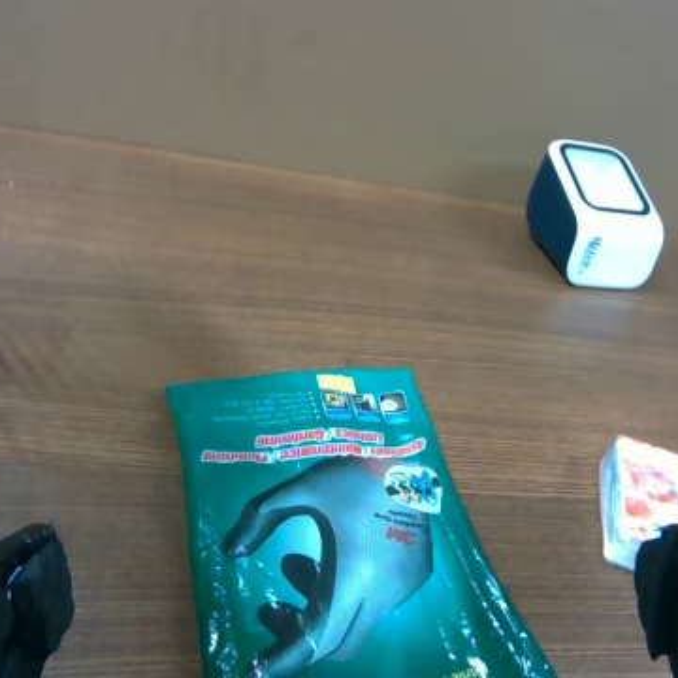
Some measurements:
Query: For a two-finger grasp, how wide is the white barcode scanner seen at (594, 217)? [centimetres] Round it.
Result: I'd estimate 12 cm.
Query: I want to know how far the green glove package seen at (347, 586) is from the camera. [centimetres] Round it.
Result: That's 24 cm.
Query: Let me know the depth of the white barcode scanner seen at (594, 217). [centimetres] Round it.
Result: The camera is 51 cm from the white barcode scanner seen at (594, 217).
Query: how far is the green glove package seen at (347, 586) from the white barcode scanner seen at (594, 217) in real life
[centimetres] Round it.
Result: ~38 cm
